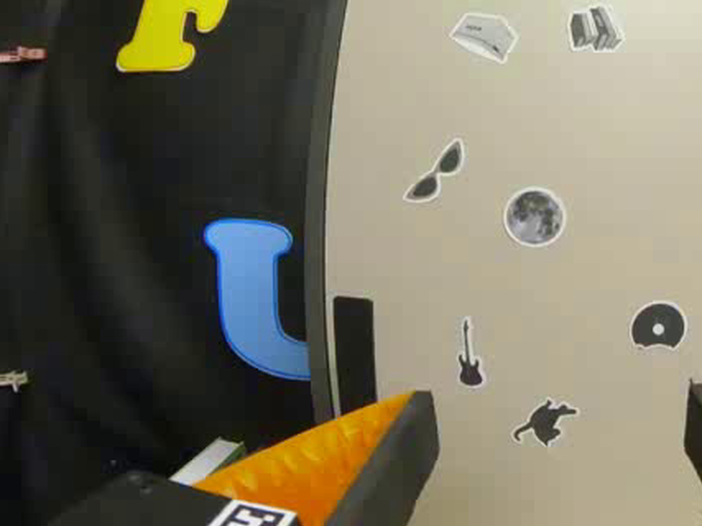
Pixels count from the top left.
Checking: how far is the dark vertical handle @ column 354, row 354 from my camera right now?
(A) 21 cm
(B) 41 cm
(C) 11 cm
(D) 5 cm
B

Pick the farther one: the surface at column 433, row 370 or the surface at column 232, row 359.
(A) the surface at column 433, row 370
(B) the surface at column 232, row 359
B

distance from camera to the tall cabinet @ column 548, row 260?
(A) 36 cm
(B) 62 cm
(C) 107 cm
A

I need to know which is nearer the camera, the surface at column 207, row 288 or the surface at column 421, row 290.
(A) the surface at column 207, row 288
(B) the surface at column 421, row 290
B

What's the straight distance from the tall cabinet @ column 548, row 260 over to the dark vertical handle @ column 354, row 354?
(A) 17 cm
(B) 31 cm
A

how far away is the surface at column 175, row 56 from the camera in this shot
(A) 141 cm
(B) 58 cm
(C) 91 cm
(D) 220 cm
C

